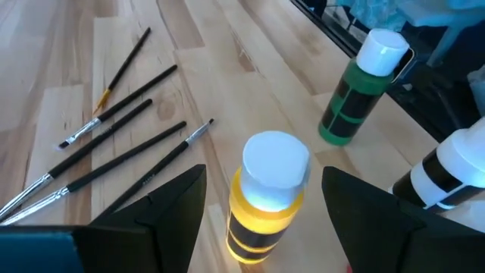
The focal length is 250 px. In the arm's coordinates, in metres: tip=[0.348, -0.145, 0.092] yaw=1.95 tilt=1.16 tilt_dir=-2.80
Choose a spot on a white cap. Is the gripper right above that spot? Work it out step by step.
White cap: at (270, 192)
Spot straight below the gripper: (266, 181)
Gap right in the picture ≈ -0.001 m
Gap up in the picture ≈ -0.014 m
Picture right, in the arm's axes = (cos(yaw), sin(yaw)) = (cos(1.95), sin(1.95)) = (-0.370, 0.929)
Picture up, in the arm's axes = (-sin(yaw), cos(yaw)) = (-0.929, -0.370)
Move = gap right × picture right + gap up × picture up = -0.001 × (-0.370, 0.929) + (-0.014) × (-0.929, -0.370) = (0.013, 0.004) m
Target = tip + move = (0.348, -0.145) + (0.013, 0.004) = (0.361, -0.141) m
Distance to move = √(0.013² + 0.004²) = 0.014 m
Lined up (within 0.02 m)? 0.014 < 0.02, so yes
